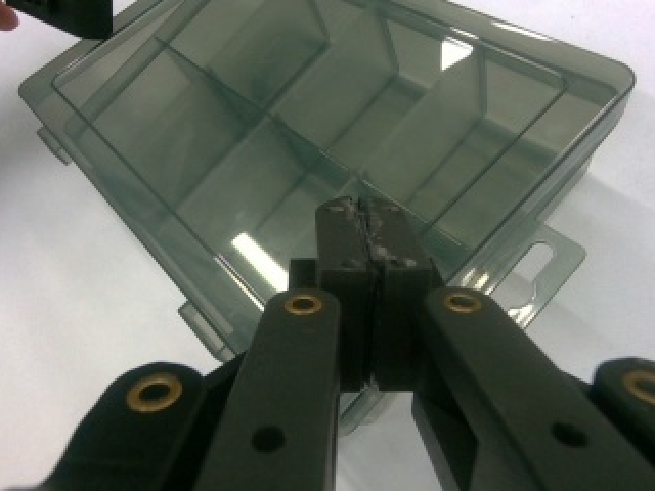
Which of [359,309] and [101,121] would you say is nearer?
[359,309]

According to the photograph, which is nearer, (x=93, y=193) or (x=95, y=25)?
(x=95, y=25)

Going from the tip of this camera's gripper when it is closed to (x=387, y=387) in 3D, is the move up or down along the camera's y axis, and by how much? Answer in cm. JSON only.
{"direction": "down", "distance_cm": 2.1}

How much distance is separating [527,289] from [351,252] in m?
0.064

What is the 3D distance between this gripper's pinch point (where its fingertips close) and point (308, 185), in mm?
99

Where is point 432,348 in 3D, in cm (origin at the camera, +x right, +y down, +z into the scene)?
(1.7, 1.7, 7.3)

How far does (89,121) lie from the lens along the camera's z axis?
211mm

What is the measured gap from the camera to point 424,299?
0.258 feet

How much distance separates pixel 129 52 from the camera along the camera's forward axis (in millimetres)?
218

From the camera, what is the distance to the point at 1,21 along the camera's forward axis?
0.209 m

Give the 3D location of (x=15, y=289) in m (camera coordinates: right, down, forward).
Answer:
(-0.173, 0.024, 0.243)

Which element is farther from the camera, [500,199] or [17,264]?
[17,264]

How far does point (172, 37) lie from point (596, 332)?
228mm

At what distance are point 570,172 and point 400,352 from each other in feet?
0.288

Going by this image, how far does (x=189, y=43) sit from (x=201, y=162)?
65mm

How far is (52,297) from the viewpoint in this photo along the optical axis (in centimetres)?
23.2

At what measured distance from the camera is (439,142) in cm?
17.6

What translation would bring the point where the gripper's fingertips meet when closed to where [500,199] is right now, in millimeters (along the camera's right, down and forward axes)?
(59, -24, 59)

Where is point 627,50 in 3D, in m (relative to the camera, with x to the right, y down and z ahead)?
(0.120, -0.078, 0.178)

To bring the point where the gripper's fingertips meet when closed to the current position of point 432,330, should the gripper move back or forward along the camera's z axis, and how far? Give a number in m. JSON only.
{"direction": "back", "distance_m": 0.040}

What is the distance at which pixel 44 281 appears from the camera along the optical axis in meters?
0.238

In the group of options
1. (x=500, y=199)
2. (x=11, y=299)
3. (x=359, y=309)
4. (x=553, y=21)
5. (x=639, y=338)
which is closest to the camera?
(x=359, y=309)

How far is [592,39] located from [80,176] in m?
0.272

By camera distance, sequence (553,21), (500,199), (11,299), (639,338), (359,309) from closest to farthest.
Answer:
(359,309)
(639,338)
(500,199)
(553,21)
(11,299)

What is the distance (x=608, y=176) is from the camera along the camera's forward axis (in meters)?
0.163

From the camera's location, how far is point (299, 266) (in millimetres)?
99

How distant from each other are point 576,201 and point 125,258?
0.204 m
